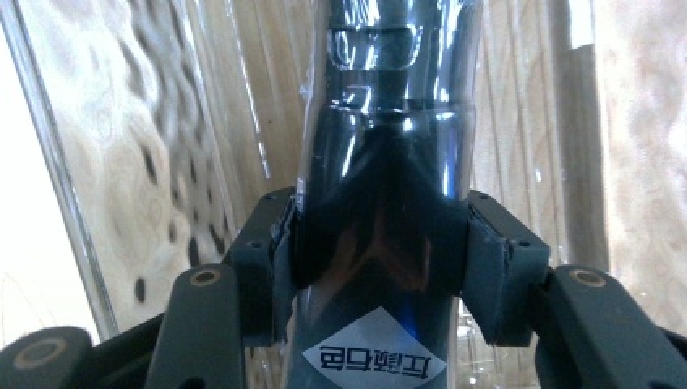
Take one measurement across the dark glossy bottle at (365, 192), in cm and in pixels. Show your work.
Real size ≈ 3.8 cm
Endpoints: (297, 188), (462, 199)
Size in the image = sqrt((462 - 297)^2 + (199 - 188)^2) = 165 px
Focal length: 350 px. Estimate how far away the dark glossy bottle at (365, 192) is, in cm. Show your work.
Depth = focal length * real size / size in the image = 350 * 3.8 / 165 = 8.1 cm
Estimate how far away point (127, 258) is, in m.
0.078
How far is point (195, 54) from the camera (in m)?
0.133
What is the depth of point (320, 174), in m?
0.077
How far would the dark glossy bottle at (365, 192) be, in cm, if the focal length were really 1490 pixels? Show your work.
Depth = focal length * real size / size in the image = 1490 * 3.8 / 165 = 34.3 cm
